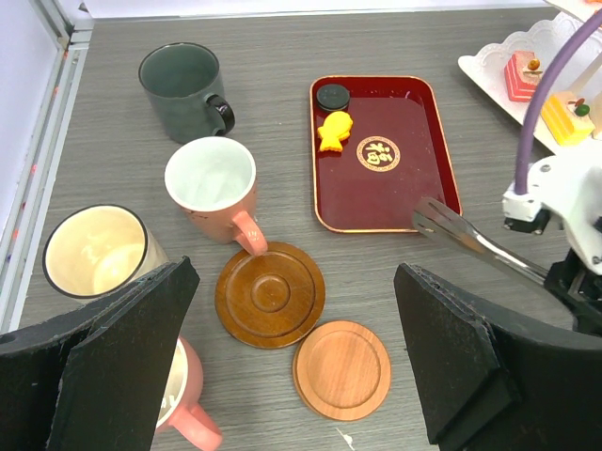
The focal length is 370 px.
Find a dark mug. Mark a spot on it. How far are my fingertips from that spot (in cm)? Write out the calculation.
Where the fingertips would meet: at (293, 272), depth: about 14.9 cm
Dark mug: at (179, 74), depth: about 45.0 cm
Forward = object depth - fingertip depth = 45.0 - 14.9 = 30.1 cm
Right of the fingertips: about -14.7 cm
Down from the fingertips: about -20.6 cm
Straight-line distance = sqrt(forward^2 + right^2 + down^2) = sqrt(30.1^2 + (-14.7)^2 + (-20.6)^2) = 39.3 cm
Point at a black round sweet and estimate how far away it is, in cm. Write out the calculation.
Pixel: (333, 96)
Opposite edges: (317, 97), (349, 97)
Span in the image = 349 - 317 = 32 px
Physical span: about 4.3 cm
Depth = focal length * physical span / span in the image = 370 * 4.3 / 32 = 49.7 cm
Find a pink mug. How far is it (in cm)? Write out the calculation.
Pixel: (210, 173)
Opposite edges: (204, 137), (220, 241)
Span in the image = sqrt((220 - 204)^2 + (241 - 137)^2) = 105 px
Physical span: about 10.7 cm
Depth = focal length * physical span / span in the image = 370 * 10.7 / 105 = 37.7 cm
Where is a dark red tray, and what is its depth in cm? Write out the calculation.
Pixel: (360, 196)
Opposite edges: (312, 156), (447, 150)
Span in the image = sqrt((447 - 312)^2 + (156 - 150)^2) = 135 px
Physical span: about 17.0 cm
Depth = focal length * physical span / span in the image = 370 * 17.0 / 135 = 46.6 cm
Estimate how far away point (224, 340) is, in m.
0.365
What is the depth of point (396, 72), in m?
0.537
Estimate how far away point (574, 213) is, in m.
0.226
